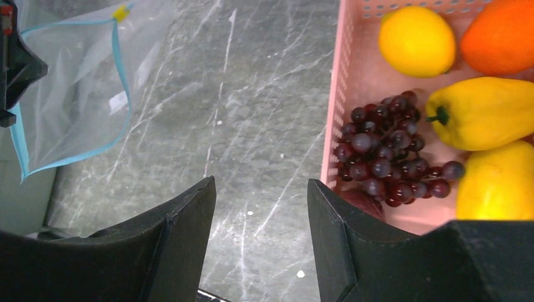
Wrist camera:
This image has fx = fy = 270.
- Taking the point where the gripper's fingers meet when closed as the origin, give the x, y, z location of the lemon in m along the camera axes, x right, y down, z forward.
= [0.154, -0.135, 0.128]
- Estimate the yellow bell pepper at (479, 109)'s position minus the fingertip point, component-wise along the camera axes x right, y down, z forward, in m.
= [0.195, -0.055, 0.097]
